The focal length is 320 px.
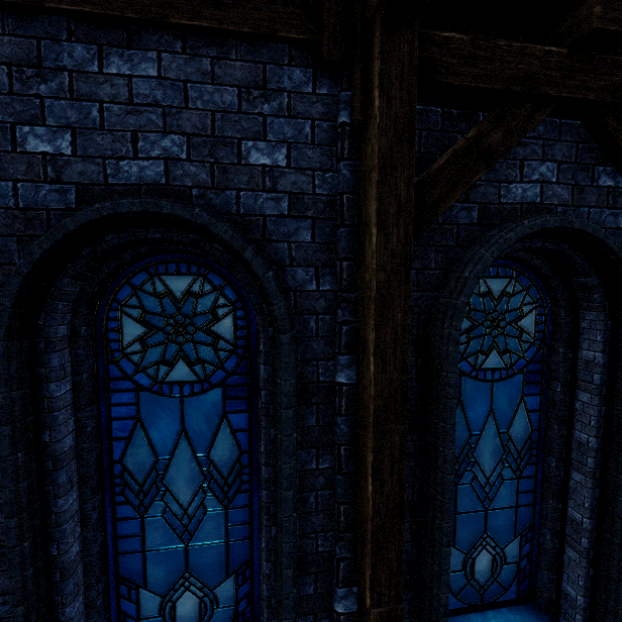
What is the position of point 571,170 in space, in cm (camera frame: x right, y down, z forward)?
(222, -120, 280)

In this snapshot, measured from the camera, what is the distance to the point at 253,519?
2.95m

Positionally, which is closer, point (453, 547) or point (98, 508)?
point (98, 508)

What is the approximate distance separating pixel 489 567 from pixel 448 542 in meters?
1.51

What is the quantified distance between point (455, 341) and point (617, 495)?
2.21 meters

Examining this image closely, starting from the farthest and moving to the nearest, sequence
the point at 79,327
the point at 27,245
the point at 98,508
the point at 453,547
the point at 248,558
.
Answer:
1. the point at 453,547
2. the point at 248,558
3. the point at 98,508
4. the point at 79,327
5. the point at 27,245

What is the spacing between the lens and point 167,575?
2.85 metres

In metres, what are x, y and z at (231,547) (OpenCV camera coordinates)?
(-0.73, 2.18, 2.93)

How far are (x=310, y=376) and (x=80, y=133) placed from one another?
232 centimetres

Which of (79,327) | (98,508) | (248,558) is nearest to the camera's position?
(79,327)

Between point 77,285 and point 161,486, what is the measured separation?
5.98 ft

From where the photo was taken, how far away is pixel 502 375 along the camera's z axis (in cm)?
328

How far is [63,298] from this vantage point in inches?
85.6

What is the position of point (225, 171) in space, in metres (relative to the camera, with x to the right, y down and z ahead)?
(-0.61, -1.00, 2.33)

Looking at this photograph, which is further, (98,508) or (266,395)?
(98,508)

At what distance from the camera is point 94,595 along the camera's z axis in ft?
8.70

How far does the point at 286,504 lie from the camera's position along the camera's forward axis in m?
2.28

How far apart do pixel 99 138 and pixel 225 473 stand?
2785mm

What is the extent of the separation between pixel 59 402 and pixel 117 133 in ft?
6.18

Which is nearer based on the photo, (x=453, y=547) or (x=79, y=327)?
(x=79, y=327)

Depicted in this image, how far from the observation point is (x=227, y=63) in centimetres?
228

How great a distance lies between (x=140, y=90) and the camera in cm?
221

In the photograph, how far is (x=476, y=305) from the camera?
3.18 meters
